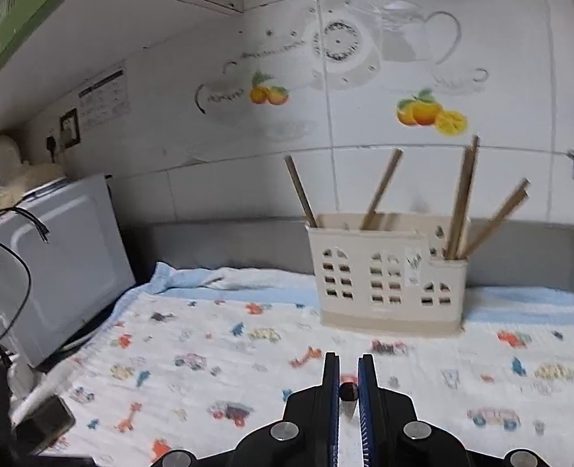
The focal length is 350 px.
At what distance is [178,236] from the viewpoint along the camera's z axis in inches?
25.97

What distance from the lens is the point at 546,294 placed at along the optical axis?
0.414m

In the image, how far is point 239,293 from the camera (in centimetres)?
58.6

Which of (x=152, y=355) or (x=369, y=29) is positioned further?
(x=152, y=355)

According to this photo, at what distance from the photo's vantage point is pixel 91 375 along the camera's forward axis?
431 millimetres

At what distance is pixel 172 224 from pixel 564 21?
29.59 inches

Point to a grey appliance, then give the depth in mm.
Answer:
[58, 261], 511 mm

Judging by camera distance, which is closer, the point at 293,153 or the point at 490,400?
the point at 490,400

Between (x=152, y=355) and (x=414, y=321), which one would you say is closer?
(x=414, y=321)

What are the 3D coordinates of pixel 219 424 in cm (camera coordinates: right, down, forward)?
(-7.9, 19.9, 32.6)

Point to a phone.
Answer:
[45, 421]

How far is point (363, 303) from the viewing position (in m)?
0.424

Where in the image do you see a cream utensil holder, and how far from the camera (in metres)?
(390, 278), 0.395 metres

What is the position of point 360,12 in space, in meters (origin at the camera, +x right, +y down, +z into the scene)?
(0.089, -0.324, 0.421)

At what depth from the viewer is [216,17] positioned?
0.479 meters

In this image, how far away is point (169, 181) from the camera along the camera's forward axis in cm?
65.5

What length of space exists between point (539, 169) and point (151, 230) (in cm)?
70.6

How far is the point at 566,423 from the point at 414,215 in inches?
12.11

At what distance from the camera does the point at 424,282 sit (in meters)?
0.380

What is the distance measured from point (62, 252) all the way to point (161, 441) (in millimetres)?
386
